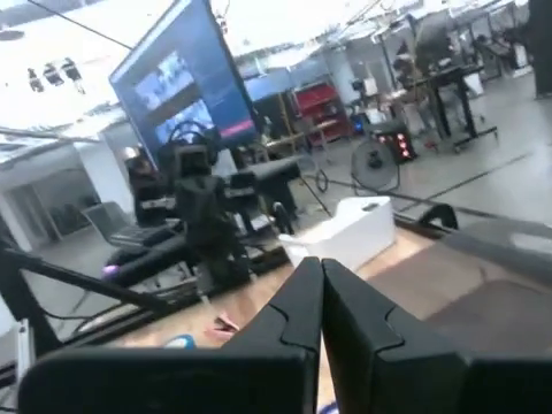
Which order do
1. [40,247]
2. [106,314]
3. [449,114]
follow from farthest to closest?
[449,114] > [40,247] > [106,314]

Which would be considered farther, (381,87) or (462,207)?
(381,87)

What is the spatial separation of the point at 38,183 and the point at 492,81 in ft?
17.805

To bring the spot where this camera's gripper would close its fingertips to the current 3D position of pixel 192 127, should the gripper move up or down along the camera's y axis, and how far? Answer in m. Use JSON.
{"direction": "up", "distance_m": 0.274}

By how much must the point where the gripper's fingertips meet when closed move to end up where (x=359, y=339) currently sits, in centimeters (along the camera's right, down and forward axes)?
(0.1, 0.5, -4.1)

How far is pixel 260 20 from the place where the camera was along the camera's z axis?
13.777 feet

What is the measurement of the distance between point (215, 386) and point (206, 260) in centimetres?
75.5

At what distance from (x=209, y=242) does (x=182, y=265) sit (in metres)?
0.356

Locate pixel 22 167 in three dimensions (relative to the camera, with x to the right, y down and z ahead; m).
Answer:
(-2.361, -0.370, 3.527)

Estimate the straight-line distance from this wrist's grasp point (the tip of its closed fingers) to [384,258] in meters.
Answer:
0.574

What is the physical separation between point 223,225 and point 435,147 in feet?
15.016

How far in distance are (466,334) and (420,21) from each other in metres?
4.996

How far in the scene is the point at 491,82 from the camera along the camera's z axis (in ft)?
15.707

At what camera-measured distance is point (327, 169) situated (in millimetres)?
4368

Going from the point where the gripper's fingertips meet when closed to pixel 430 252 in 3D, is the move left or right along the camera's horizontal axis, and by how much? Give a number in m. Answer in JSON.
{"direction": "right", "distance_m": 0.174}

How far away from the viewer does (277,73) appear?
4337 millimetres

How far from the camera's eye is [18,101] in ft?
11.700

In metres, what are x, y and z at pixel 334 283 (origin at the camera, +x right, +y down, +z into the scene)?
(0.014, 0.018, 0.087)

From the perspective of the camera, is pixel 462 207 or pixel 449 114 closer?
pixel 462 207

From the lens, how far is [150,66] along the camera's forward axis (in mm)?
1225

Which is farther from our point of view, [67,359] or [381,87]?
[381,87]

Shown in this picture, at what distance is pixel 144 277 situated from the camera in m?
1.035

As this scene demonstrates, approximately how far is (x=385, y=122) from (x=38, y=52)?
3.730 meters

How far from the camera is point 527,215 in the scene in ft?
7.941

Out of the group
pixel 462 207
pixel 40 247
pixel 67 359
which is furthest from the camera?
pixel 40 247

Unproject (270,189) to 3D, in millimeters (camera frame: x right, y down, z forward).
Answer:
(-17, -61, 1282)

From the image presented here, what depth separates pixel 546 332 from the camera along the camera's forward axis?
359 millimetres
